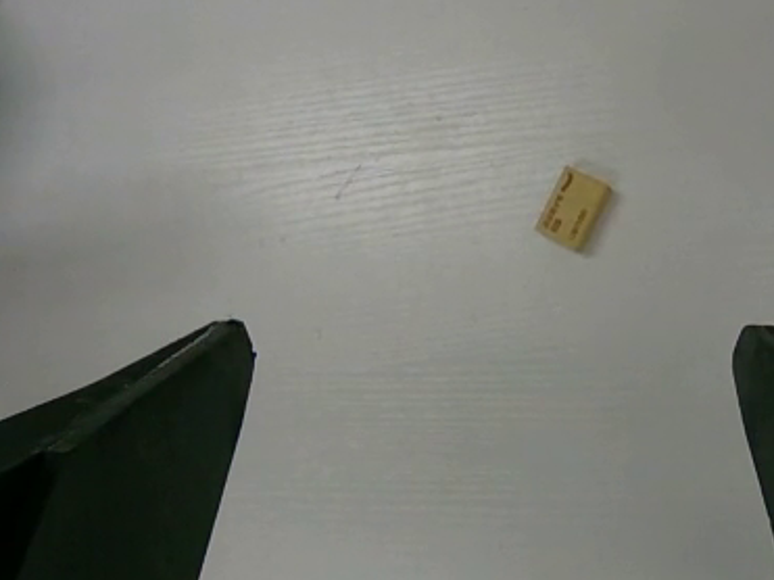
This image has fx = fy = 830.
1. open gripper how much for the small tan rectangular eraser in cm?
2.2
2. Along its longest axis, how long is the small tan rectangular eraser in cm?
3.2
